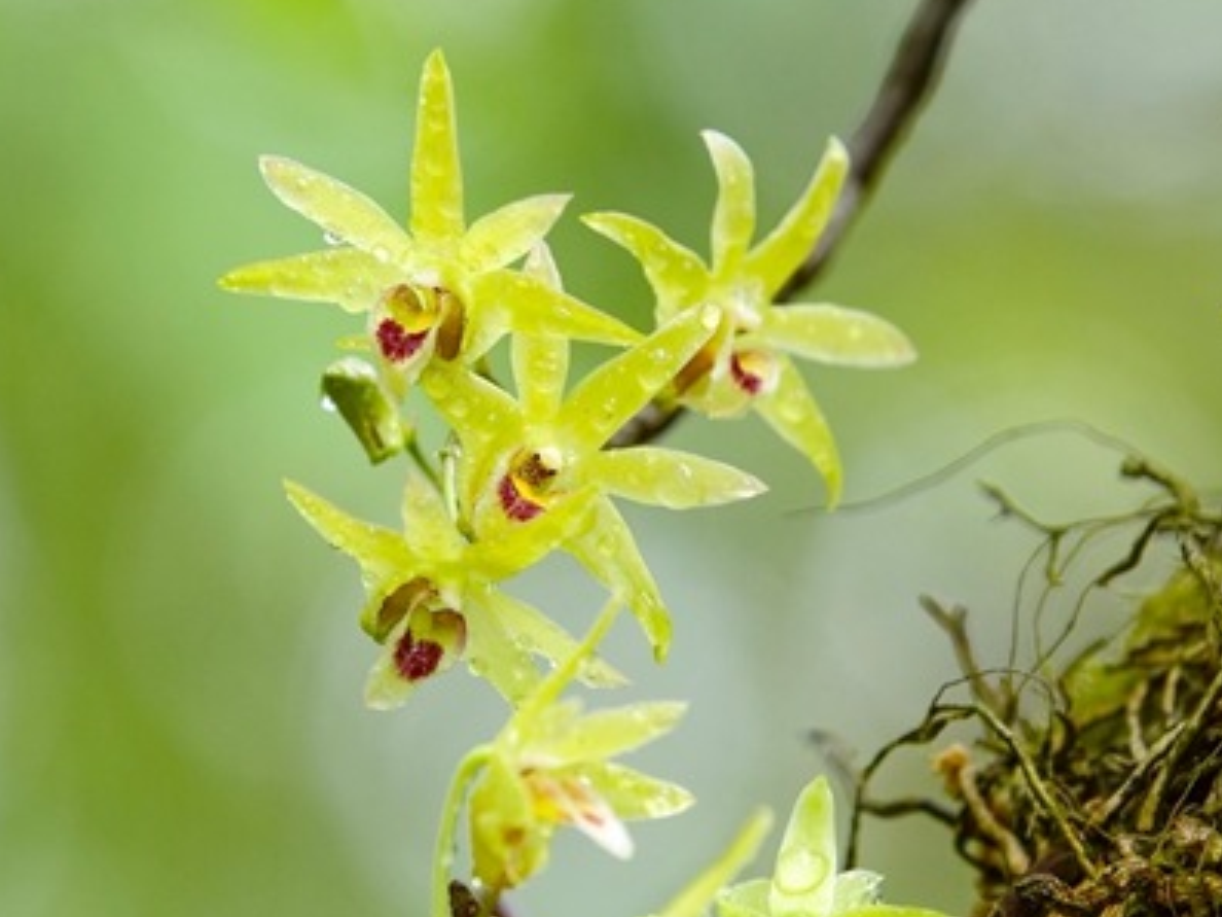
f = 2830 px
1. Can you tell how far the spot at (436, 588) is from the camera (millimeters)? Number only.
231
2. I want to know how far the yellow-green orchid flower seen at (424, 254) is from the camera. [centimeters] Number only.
23
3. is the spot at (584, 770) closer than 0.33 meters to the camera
Yes.
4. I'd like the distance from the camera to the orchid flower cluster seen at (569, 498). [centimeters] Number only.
23
